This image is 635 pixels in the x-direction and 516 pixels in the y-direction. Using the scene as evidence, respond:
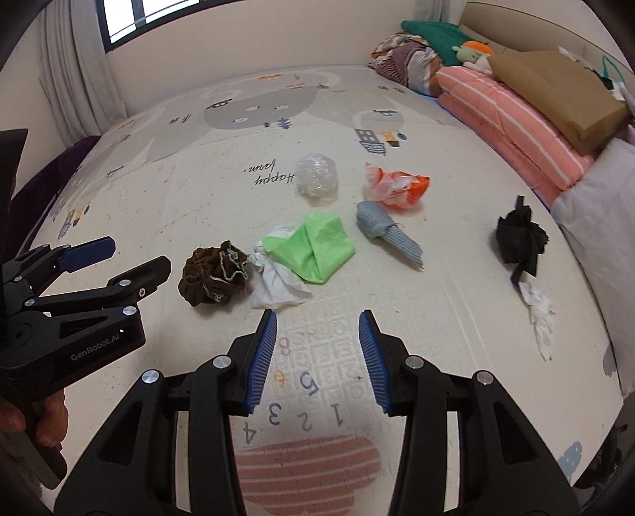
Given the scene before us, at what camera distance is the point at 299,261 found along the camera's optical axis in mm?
292

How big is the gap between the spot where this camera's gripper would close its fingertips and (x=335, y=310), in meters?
0.157

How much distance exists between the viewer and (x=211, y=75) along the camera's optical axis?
96.5 centimetres

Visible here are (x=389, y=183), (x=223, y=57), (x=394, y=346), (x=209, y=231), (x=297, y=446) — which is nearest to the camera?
(x=394, y=346)

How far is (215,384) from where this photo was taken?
0.066 metres

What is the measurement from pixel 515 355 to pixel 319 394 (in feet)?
0.864

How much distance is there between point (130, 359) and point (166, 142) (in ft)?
1.997

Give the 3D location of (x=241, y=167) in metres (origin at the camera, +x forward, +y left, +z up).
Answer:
(0.439, 0.146, 0.171)

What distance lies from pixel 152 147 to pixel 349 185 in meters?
0.615

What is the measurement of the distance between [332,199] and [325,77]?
0.838 meters

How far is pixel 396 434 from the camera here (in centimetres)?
19.6

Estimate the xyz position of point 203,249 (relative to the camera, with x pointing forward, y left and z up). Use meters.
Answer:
(0.266, 0.134, 0.007)

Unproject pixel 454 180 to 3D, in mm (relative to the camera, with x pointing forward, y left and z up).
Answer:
(417, -275, 150)

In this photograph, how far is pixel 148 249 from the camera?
33.9 cm

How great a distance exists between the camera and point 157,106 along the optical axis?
88.9cm

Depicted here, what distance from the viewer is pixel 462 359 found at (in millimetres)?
235

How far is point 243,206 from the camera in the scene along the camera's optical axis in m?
0.383

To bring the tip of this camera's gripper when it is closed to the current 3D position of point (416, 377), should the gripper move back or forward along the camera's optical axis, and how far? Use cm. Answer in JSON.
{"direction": "back", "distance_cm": 5.9}

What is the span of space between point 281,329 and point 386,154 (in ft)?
1.272

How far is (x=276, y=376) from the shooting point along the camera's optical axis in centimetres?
23.9

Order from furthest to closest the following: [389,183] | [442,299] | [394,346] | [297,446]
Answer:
[389,183] → [442,299] → [297,446] → [394,346]

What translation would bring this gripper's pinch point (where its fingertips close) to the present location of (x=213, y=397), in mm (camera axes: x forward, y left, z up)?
(-68, 33, -7)

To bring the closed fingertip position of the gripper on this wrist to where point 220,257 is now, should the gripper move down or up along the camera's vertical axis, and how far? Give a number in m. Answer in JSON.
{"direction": "up", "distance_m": 0.034}

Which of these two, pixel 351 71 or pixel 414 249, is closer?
pixel 414 249

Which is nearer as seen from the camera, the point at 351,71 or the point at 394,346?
the point at 394,346

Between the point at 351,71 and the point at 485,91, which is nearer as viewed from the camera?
the point at 485,91

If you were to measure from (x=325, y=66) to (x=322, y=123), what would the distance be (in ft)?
2.886
